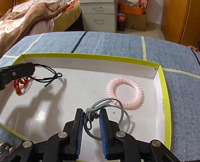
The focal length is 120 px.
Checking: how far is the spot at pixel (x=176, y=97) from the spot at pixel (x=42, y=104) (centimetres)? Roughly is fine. ~22 cm
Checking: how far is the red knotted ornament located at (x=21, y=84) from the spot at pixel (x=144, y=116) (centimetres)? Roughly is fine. ~22 cm
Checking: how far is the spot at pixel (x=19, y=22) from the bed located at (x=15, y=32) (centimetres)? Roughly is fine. ~37 cm
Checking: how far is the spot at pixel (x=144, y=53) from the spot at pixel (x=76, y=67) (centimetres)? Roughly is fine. ~14 cm
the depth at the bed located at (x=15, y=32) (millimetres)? 569 mm from the camera.
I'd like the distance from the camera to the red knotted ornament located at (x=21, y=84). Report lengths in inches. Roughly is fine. It's about 7 in away.
